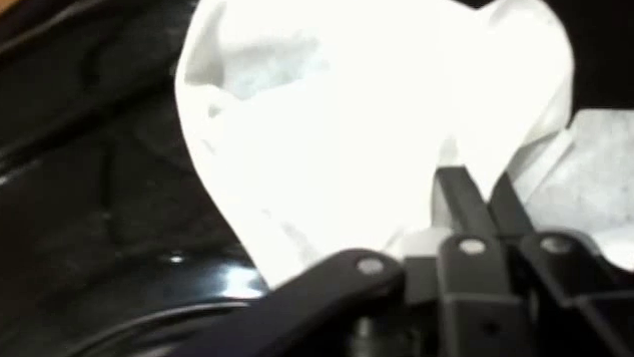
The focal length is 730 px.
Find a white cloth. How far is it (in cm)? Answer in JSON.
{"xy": [355, 83], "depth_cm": 17.5}
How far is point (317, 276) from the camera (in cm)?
11.8
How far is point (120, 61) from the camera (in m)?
0.178
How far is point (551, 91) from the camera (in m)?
0.167
